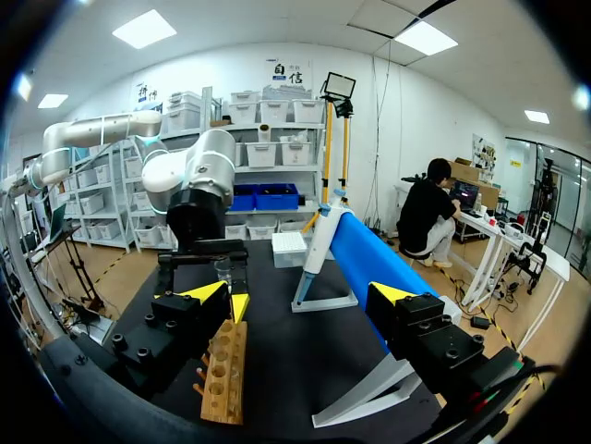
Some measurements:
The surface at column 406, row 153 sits 244.9 centimeters from the camera.
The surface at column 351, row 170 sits 243.4 centimeters from the camera.
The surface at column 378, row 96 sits 213.2 centimeters from the camera.
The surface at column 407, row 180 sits 206.6 centimeters from the camera.
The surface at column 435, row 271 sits 170.2 centimeters from the camera.
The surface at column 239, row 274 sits 23.1 centimeters from the camera.
